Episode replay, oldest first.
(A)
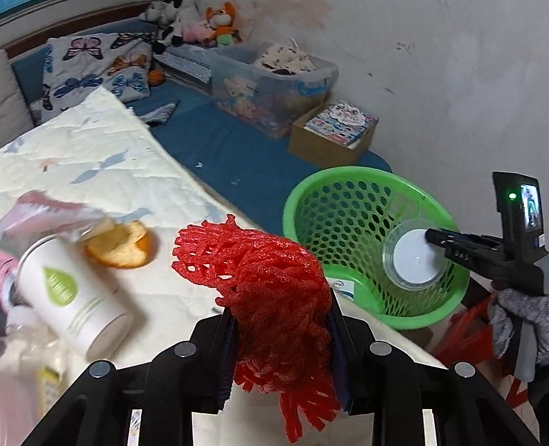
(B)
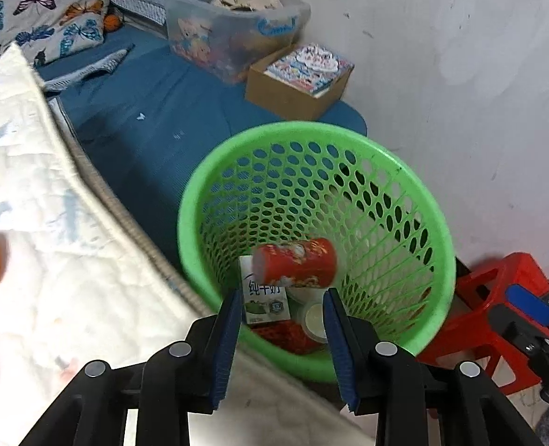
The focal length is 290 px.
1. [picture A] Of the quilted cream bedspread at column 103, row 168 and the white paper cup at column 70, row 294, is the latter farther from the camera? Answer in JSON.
{"answer": false}
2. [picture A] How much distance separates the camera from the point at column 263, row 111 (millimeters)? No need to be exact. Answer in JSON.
{"answer_mm": 930}
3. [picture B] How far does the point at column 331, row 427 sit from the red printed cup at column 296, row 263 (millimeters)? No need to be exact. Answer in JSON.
{"answer_mm": 256}
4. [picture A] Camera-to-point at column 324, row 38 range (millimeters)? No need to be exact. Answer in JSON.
{"answer_mm": 904}
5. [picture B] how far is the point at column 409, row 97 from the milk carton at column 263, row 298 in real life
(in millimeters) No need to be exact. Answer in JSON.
{"answer_mm": 693}
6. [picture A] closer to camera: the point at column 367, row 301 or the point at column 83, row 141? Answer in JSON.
{"answer": "point at column 83, row 141"}
